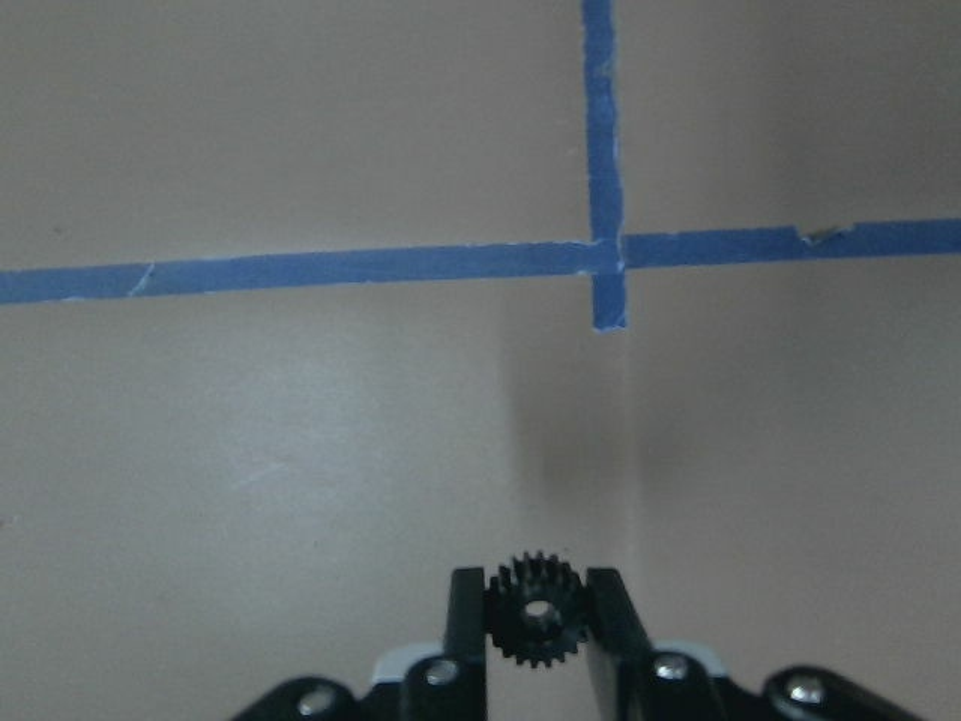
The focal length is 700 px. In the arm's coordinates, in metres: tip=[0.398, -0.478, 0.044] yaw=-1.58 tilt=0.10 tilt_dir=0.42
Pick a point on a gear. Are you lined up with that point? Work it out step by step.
Gear: at (535, 600)
Going straight down, the gripper lands at: (534, 612)
Error right in the picture: about 0.000 m
Error up in the picture: about 0.006 m
Picture right, in the arm's axes = (cos(yaw), sin(yaw)) = (cos(-1.58), sin(-1.58)) = (-0.009, -1.000)
Picture up, in the arm's axes = (-sin(yaw), cos(yaw)) = (1.000, -0.009)
Move = error right * picture right + error up * picture up = 0.000 * (-0.009, -1.000) + 0.006 * (1.000, -0.009) = (0.006, 0.000) m
Target = tip + move = (0.398, -0.478) + (0.006, 0.000) = (0.404, -0.478) m
Distance to move = sqrt(0.006^2 + 0.000^2) = 0.006 m
Lined up (within 0.02 m)? 0.006 < 0.02, so yes
